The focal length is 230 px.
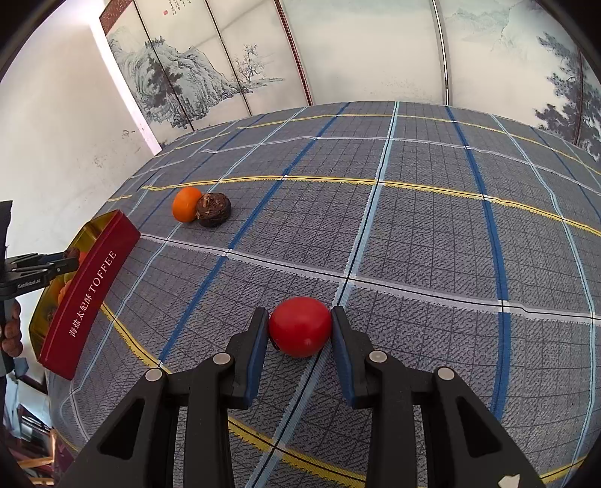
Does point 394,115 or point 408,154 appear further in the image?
point 394,115

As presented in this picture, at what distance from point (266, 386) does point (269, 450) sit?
0.038 meters

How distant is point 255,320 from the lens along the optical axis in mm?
108

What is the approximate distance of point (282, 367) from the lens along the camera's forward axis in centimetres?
11.7

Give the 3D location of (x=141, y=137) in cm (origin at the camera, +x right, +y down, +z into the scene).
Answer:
(-129.1, -95.6, 137.2)

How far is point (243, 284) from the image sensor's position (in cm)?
16.2

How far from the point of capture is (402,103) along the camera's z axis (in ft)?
1.153

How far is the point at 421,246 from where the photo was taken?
5.63 inches

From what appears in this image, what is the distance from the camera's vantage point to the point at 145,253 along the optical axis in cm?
23.1

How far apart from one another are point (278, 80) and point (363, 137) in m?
0.746

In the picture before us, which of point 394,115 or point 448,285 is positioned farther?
point 394,115

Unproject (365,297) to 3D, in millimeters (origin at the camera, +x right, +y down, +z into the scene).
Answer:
(39, 25, 132)

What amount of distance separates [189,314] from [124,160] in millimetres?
1888

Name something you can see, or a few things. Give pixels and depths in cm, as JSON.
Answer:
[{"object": "plaid cloth", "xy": [432, 240], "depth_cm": 14.3}, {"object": "red fruit", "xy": [299, 326], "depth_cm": 10.2}]

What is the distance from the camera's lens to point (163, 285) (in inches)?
7.29

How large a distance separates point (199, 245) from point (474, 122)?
0.446 metres

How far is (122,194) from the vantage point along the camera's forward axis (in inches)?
18.37
